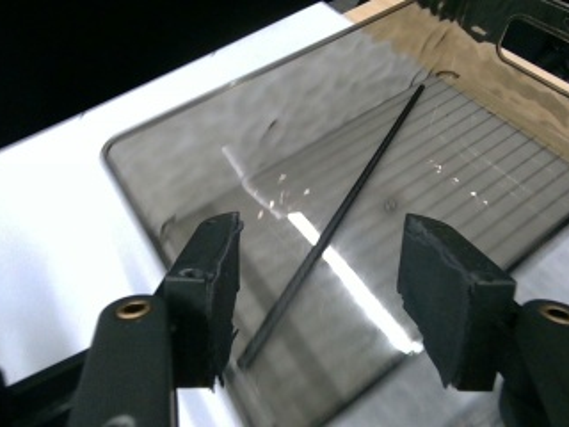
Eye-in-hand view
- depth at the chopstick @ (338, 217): 9.5 inches
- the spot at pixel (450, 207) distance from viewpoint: 9.4 inches
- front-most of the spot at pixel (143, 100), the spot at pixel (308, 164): the spot at pixel (308, 164)
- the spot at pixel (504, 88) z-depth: 10.8 inches
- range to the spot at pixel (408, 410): 7.1 inches
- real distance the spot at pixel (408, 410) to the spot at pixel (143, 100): 11.5 inches
